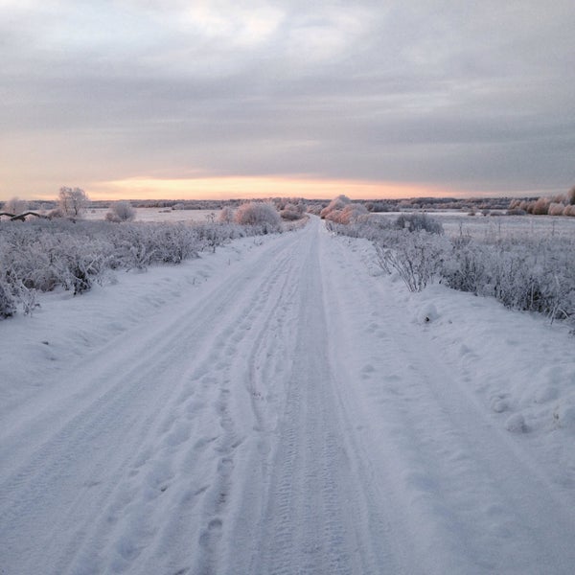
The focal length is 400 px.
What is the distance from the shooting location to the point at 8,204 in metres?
55.3

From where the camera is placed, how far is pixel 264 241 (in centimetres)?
2475

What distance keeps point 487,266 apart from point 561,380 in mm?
5428

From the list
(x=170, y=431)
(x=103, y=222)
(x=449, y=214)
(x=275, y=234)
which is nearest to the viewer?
(x=170, y=431)

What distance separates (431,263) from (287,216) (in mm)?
64001

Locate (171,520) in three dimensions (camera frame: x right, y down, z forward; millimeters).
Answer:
(-776, 1556, 2635)

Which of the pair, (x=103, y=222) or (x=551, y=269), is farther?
(x=103, y=222)

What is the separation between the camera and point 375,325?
23.2ft

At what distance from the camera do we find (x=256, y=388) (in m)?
4.62

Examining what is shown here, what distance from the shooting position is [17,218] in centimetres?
2544

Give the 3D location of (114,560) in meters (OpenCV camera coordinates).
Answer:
(-1.02, 1.61, 2.34)

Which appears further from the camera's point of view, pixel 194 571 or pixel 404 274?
pixel 404 274

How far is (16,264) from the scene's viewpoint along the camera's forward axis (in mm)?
10047

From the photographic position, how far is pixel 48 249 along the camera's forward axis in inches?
433

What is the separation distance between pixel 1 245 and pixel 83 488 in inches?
455

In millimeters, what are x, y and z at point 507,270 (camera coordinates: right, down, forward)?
(4354, -332, 7824)

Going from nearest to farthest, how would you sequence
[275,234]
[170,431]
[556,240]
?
[170,431], [556,240], [275,234]

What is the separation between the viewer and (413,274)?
31.7 feet

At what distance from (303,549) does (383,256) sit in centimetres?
1173

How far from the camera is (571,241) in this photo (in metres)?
13.6

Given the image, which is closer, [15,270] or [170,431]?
[170,431]

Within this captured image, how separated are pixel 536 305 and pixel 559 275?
101 cm

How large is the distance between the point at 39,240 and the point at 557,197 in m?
45.1
